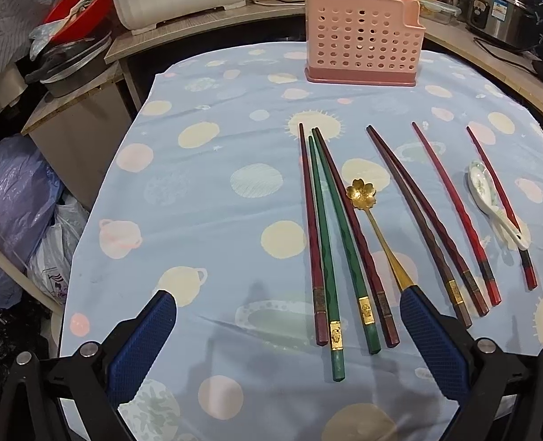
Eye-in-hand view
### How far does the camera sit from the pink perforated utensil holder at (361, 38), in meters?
0.318 meters.

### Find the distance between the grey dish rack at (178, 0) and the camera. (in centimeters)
I'd estimate 51.7 centimeters.

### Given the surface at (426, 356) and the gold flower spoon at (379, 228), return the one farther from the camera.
The gold flower spoon at (379, 228), it's more distant.

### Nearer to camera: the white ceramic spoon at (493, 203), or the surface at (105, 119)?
I'd say the white ceramic spoon at (493, 203).

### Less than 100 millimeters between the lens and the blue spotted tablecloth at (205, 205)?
No

